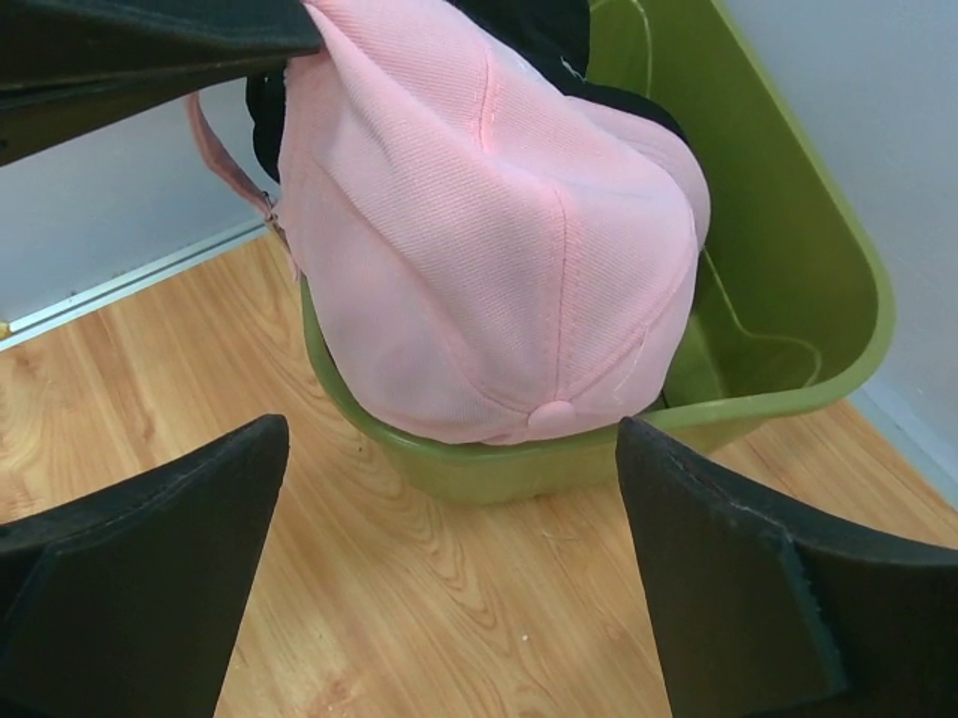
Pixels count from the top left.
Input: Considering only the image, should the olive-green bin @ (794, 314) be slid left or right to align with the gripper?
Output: left
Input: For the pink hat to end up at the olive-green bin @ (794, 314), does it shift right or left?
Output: right
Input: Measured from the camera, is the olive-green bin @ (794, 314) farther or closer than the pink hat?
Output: farther
